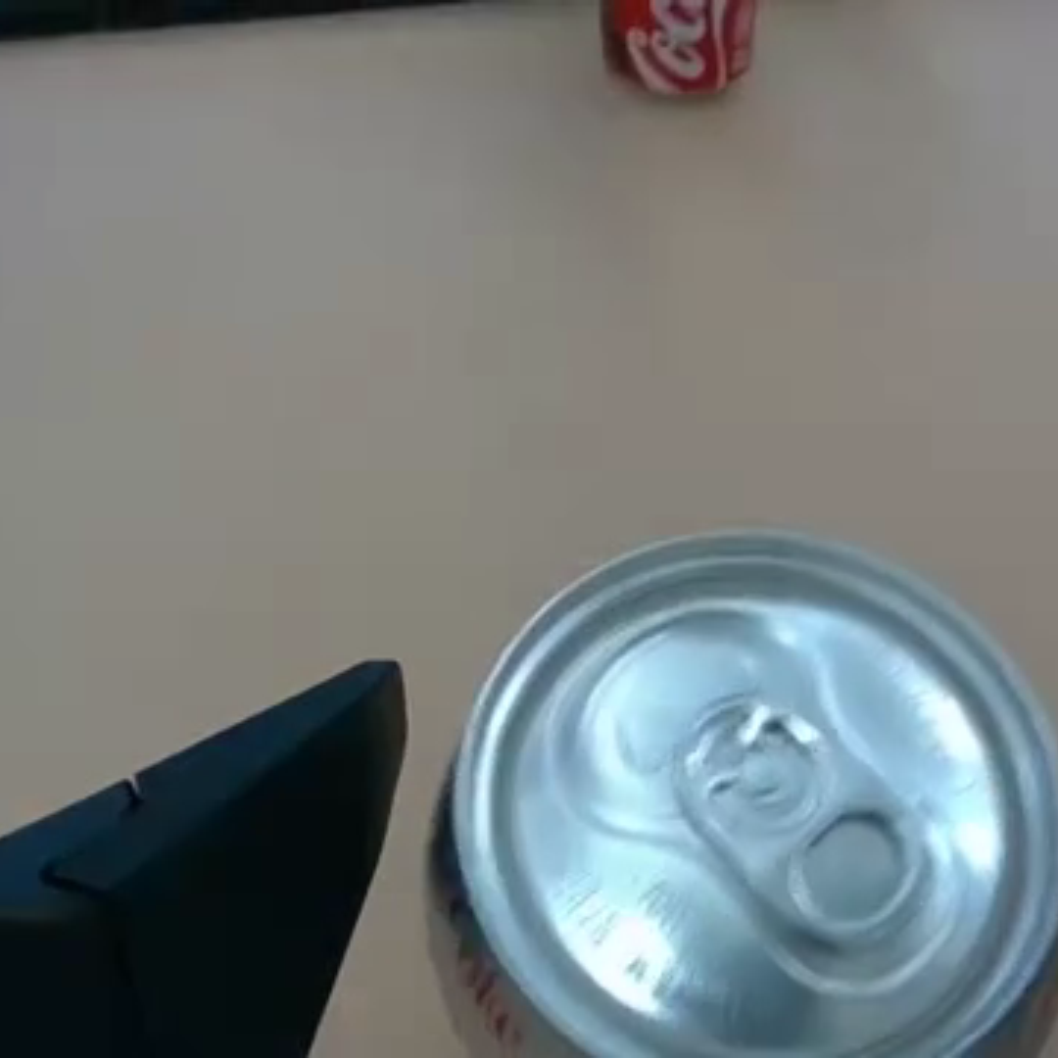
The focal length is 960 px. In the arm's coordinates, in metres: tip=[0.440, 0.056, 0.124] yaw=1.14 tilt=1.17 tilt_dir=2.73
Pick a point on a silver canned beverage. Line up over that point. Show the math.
Silver canned beverage: at (815, 709)
Spot straight below the gripper: (742, 789)
Offset right in the picture ≈ 0.011 m
Offset up in the picture ≈ 0.012 m
Picture right, in the arm's axes = (cos(yaw), sin(yaw)) = (cos(1.14), sin(1.14)) = (0.418, 0.909)
Picture up, in the arm's axes = (-sin(yaw), cos(yaw)) = (-0.909, 0.418)
Move = offset right × picture right + offset up × picture up = 0.011 × (0.418, 0.909) + 0.012 × (-0.909, 0.418) = (-0.006, 0.015) m
Target = tip + move = (0.440, 0.056) + (-0.006, 0.015) = (0.434, 0.071) m
Length of the move = √((-0.006)² + 0.015²) = 0.016 m
Lined up already (within 0.02 m)? 0.016 < 0.02, so yes
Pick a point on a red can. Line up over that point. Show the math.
Red can: at (680, 42)
Spot straight below the gripper: (742, 789)
Offset right in the picture ≈ -0.003 m
Offset up in the picture ≈ 0.365 m
Picture right, in the arm's axes = (cos(yaw), sin(yaw)) = (cos(1.14), sin(1.14)) = (0.418, 0.909)
Picture up, in the arm's axes = (-sin(yaw), cos(yaw)) = (-0.909, 0.418)
Move = offset right × picture right + offset up × picture up = -0.003 × (0.418, 0.909) + 0.365 × (-0.909, 0.418) = (-0.333, 0.150) m
Target = tip + move = (0.440, 0.056) + (-0.333, 0.150) = (0.107, 0.206) m
Length of the move = √((-0.333)² + 0.150²) = 0.365 m
Lined up already (within 0.02 m)? 0.365 ≥ 0.02, so no
